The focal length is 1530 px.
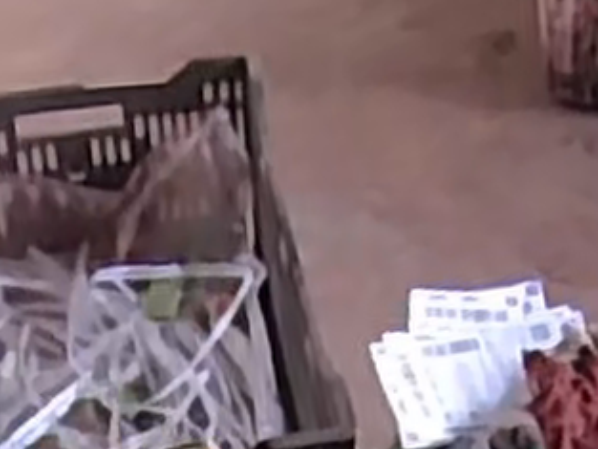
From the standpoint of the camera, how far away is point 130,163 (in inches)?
64.83

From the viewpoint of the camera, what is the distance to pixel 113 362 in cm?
151.6

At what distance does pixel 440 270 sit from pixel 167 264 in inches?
12.20

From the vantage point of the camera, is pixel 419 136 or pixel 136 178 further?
pixel 419 136

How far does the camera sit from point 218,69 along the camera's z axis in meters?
1.62

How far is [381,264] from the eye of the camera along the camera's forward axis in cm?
173.2

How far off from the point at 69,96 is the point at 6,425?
1.239 feet

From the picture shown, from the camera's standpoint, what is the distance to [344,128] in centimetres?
206.8

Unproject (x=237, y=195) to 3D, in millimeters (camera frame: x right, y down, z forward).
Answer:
(-66, -31, 1661)

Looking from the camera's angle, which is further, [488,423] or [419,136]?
[419,136]

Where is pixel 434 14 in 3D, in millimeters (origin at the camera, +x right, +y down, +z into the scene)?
(212, -329, 2393)

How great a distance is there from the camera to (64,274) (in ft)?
5.41

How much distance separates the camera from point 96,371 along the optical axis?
1501mm

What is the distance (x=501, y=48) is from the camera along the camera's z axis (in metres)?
2.26

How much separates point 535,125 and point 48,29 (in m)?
0.74

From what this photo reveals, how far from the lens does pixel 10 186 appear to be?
164.0 centimetres

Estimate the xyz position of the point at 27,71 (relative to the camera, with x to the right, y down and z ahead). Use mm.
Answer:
(-381, -214, 2181)

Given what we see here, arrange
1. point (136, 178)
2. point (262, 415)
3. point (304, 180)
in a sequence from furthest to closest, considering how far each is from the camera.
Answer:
point (304, 180) → point (136, 178) → point (262, 415)

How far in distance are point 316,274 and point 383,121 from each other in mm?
474

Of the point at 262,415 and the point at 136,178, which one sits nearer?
the point at 262,415

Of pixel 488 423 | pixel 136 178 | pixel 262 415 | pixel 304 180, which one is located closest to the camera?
pixel 488 423

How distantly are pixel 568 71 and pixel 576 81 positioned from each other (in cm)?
1.7

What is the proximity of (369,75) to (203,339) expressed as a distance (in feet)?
2.65
